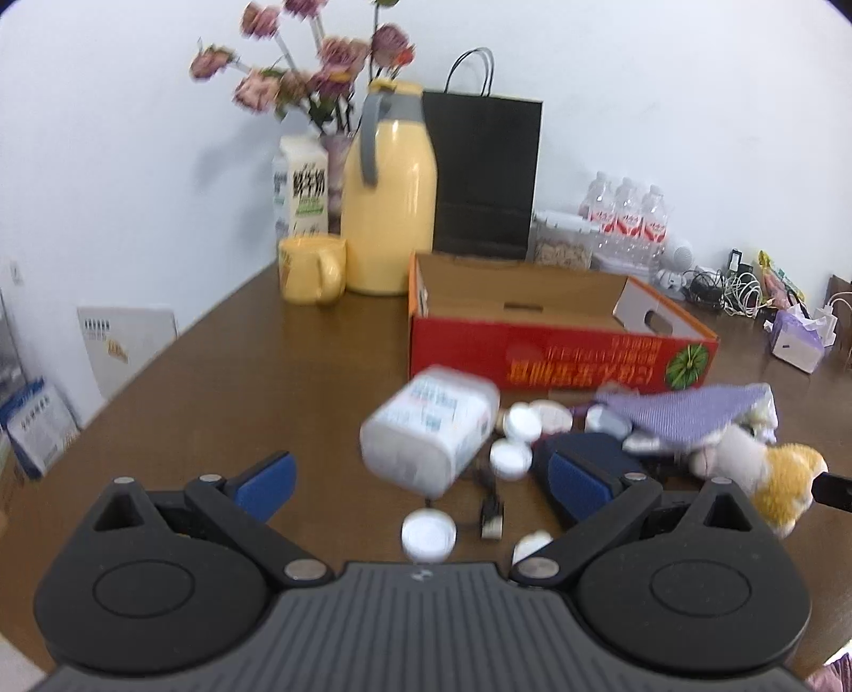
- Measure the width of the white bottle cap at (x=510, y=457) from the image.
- ~30 mm
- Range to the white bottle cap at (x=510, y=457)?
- ~268 mm
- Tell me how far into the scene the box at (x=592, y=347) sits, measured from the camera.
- ~336 mm
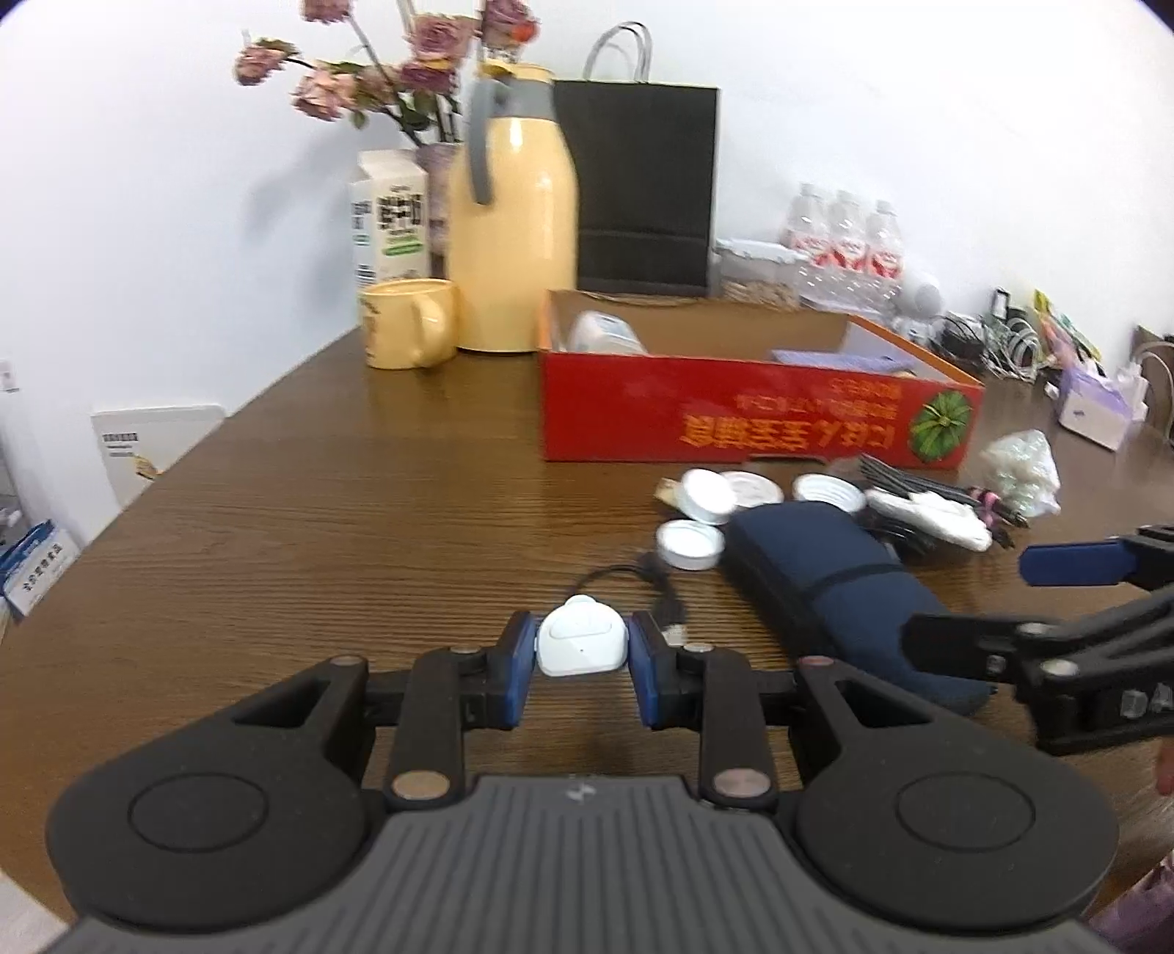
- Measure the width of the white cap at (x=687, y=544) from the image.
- ~31 mm
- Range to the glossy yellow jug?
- ~470 mm
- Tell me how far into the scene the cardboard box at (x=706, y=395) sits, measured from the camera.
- ~322 mm
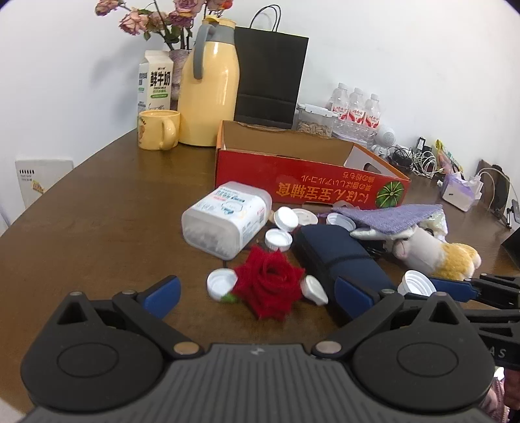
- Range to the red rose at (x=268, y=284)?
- ~176 mm
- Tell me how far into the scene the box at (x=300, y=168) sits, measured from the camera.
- ~326 mm
